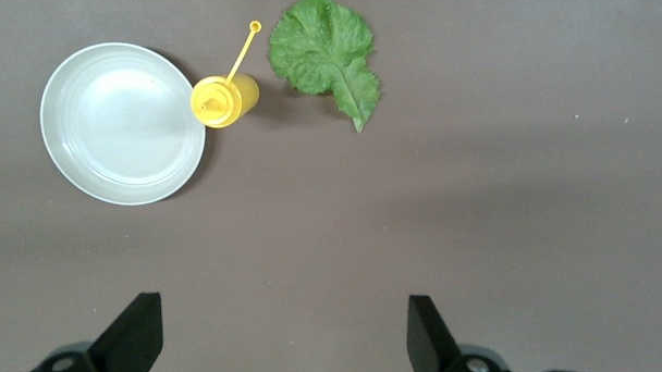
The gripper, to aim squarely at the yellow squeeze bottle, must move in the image up.
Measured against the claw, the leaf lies right.
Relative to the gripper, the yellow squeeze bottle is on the left.
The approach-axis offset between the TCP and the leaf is 351 mm.
